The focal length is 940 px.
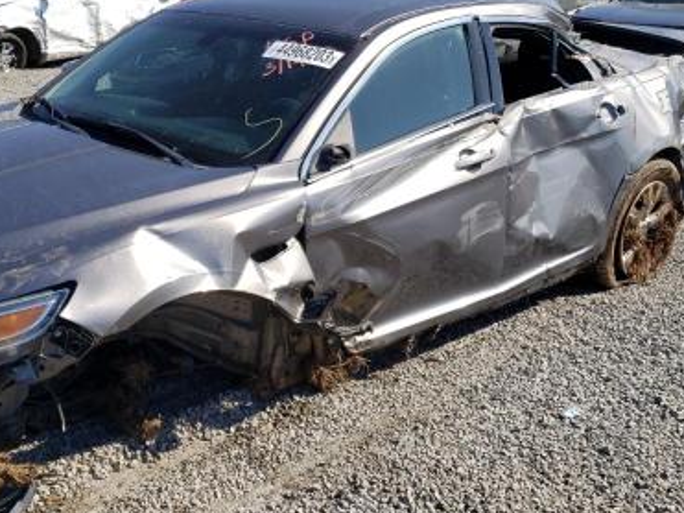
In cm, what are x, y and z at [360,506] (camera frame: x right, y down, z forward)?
(6, 84, 321)

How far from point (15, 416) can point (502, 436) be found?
6.09 ft

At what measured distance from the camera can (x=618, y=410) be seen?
4030mm

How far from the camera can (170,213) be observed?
3086 millimetres

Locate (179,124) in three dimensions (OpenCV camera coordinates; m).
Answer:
(-0.65, -0.53, 3.72)

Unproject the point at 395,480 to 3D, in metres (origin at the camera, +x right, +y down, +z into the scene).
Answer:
(0.18, 0.79, 3.38)

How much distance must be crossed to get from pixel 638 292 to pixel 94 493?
337cm

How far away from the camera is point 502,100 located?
4305 mm

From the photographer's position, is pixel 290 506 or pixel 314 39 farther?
pixel 314 39

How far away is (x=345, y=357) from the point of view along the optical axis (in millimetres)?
3865

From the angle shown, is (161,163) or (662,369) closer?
(161,163)

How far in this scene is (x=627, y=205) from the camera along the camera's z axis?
16.8 ft

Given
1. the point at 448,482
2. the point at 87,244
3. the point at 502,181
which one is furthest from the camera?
the point at 502,181

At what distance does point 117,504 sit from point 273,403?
0.90 m

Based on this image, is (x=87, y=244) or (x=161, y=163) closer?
(x=87, y=244)

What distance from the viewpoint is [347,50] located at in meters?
3.78

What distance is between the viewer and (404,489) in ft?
10.9

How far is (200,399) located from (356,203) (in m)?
1.03

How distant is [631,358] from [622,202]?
92cm

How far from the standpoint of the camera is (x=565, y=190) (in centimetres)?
458

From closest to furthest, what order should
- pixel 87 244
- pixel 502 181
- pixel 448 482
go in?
pixel 87 244, pixel 448 482, pixel 502 181

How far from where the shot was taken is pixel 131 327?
2.98 m

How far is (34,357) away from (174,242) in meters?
0.59
